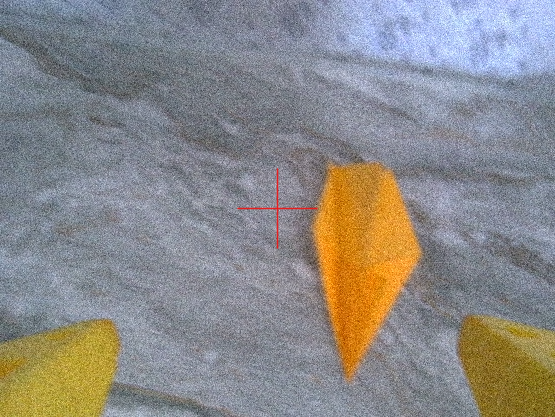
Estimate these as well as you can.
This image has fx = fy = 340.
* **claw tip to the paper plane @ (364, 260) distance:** 21.9 cm.
